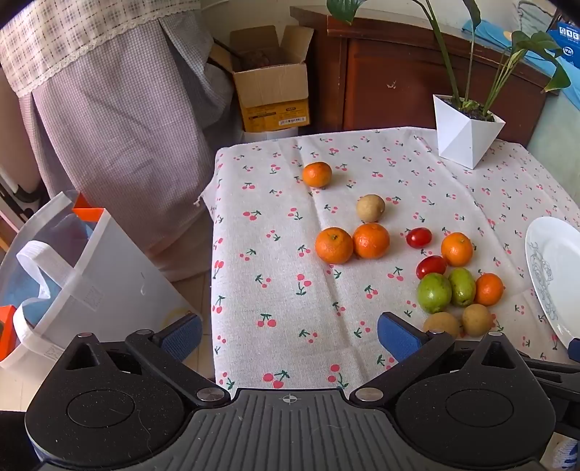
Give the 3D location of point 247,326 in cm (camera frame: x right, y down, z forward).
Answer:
(-3.3, 5.7, 19.5)

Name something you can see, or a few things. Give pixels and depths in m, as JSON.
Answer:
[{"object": "wooden cabinet", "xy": [417, 73], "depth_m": 0.288}, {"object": "cardboard box", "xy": [272, 83], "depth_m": 0.402}, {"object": "checked apron", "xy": [109, 109], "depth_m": 0.279}, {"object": "white tote bag", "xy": [73, 275], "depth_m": 0.209}]

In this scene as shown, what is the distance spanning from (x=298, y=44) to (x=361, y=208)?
0.414m

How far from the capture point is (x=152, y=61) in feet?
0.873

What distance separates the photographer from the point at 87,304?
0.766 ft

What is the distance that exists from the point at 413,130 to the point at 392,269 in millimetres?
268

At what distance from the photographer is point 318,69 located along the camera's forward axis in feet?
1.296

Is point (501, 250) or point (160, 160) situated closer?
point (501, 250)

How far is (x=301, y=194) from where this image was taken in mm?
281

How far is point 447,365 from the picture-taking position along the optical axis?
0.081m

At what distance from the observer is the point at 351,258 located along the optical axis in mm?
231

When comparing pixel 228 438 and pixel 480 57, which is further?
pixel 480 57

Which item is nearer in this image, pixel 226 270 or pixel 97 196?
pixel 226 270

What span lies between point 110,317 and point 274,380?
233mm

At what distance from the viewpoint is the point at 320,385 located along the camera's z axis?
0.168 meters

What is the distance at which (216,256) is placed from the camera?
0.784 ft

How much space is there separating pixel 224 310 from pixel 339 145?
0.264 metres

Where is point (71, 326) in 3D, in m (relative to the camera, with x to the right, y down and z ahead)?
(-0.237, 0.082, 0.213)
